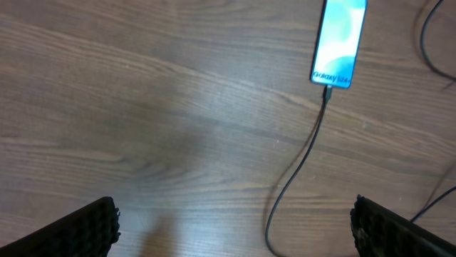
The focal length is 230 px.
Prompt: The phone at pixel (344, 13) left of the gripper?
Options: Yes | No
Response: No

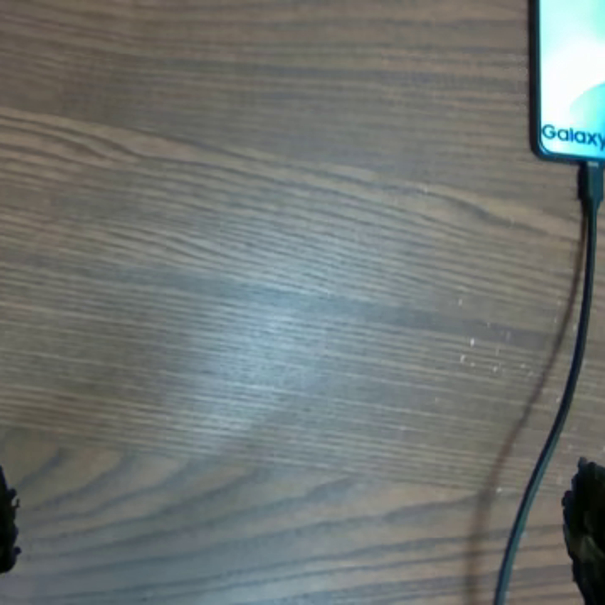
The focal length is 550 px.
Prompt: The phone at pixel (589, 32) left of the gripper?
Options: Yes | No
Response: No

